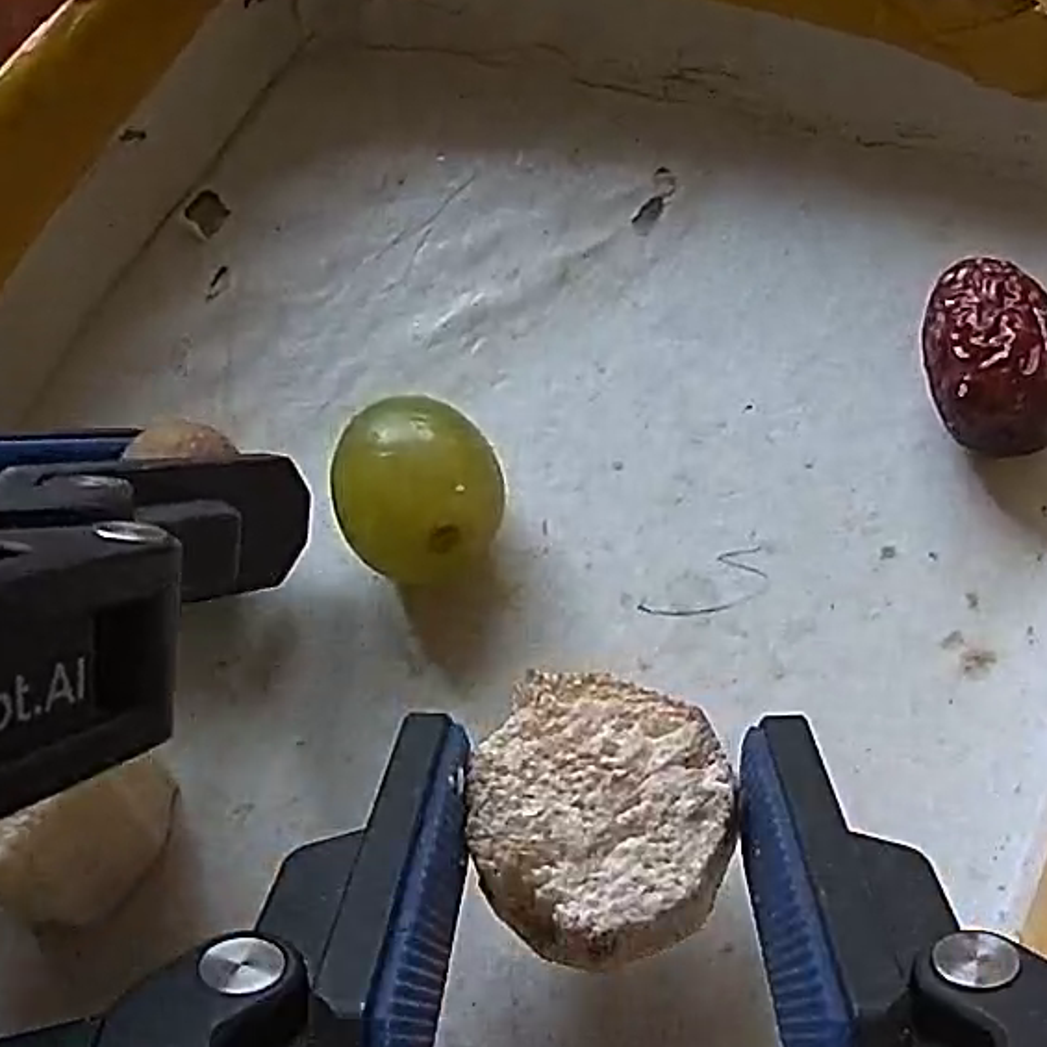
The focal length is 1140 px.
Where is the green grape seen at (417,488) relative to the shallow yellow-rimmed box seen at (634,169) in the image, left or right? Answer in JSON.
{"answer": "left"}
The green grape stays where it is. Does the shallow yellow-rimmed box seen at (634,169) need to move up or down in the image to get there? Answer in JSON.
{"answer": "down"}
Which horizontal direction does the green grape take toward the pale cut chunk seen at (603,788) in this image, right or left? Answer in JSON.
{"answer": "right"}
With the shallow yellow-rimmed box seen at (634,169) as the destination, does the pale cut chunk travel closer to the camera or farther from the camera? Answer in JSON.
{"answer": "farther"}
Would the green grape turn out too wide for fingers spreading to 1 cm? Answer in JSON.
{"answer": true}
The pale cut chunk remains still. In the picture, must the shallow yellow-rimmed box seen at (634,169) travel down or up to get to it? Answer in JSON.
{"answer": "down"}
